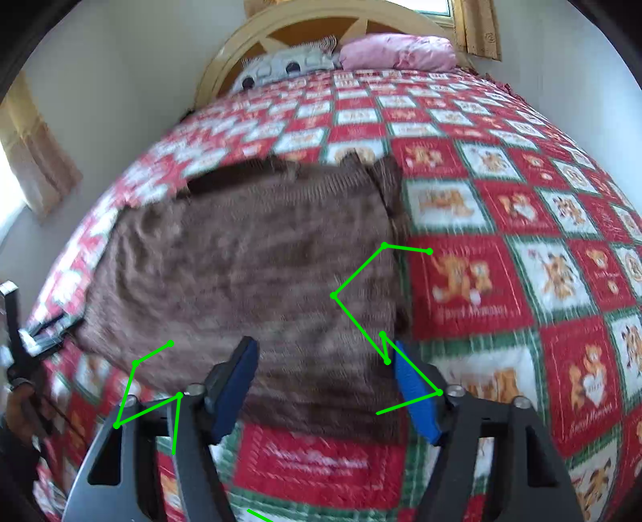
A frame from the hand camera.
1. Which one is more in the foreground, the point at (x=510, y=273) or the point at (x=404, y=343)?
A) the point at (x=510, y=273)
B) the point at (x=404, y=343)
B) the point at (x=404, y=343)
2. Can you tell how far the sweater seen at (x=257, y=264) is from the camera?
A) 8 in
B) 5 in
A) 8 in
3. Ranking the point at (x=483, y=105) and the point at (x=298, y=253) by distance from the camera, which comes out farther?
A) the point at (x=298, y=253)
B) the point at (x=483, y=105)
B) the point at (x=483, y=105)
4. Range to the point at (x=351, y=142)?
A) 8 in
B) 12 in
B) 12 in
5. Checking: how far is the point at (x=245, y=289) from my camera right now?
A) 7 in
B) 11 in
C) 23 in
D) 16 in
A) 7 in
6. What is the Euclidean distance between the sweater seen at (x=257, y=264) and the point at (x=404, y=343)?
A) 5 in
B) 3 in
A) 5 in
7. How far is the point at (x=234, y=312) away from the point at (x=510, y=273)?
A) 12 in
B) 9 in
B) 9 in
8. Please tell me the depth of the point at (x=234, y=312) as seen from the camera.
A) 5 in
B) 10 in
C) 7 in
C) 7 in
